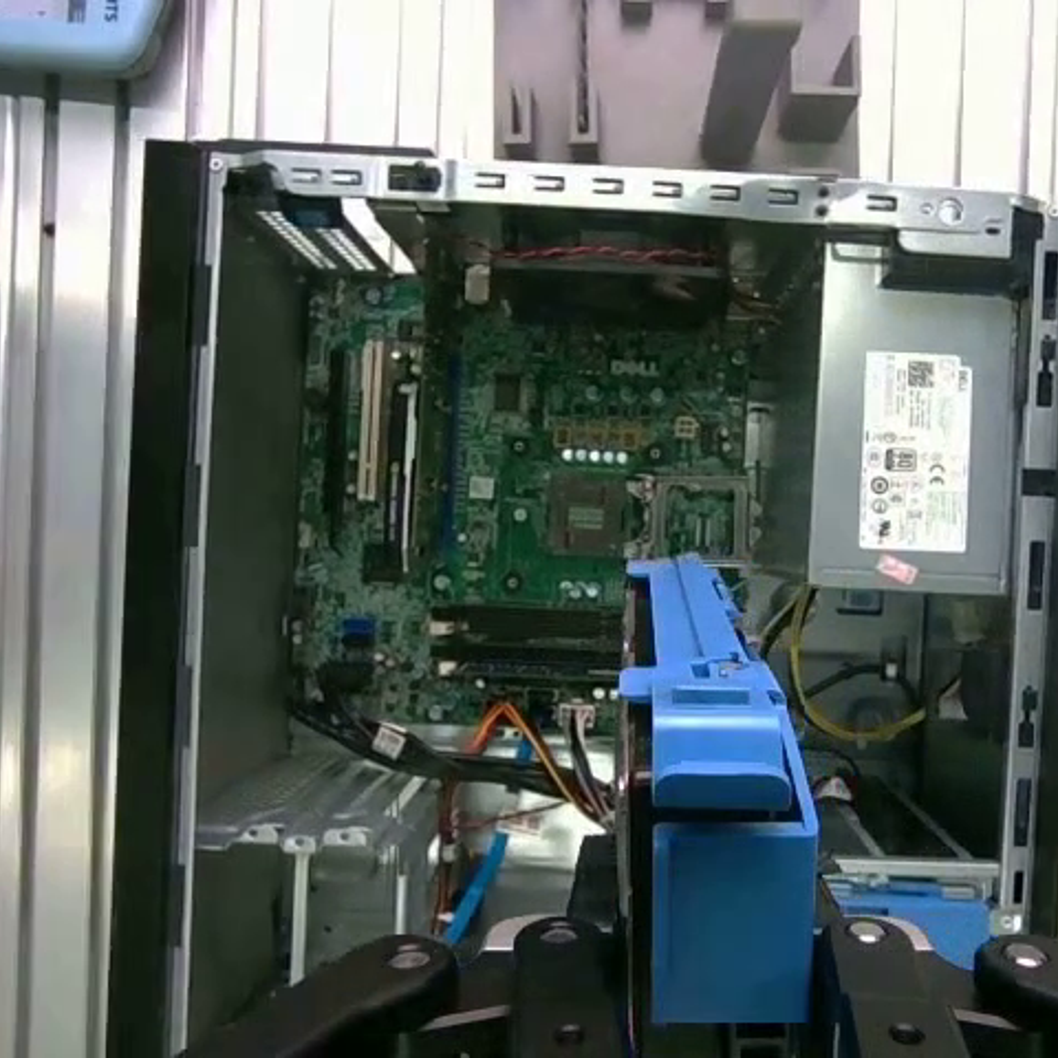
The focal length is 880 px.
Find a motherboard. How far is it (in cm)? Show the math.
Position in the image: (497, 457)
Endpoints: (301, 495), (752, 515)
Size in the image = sqrt((752 - 301)^2 + (515 - 495)^2) = 451 px
Real size: about 24.6 cm
Depth = focal length * real size / size in the image = 880 * 24.6 / 451 = 48.0 cm
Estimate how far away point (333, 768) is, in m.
0.45
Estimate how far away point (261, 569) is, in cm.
42.1
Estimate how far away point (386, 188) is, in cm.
32.5
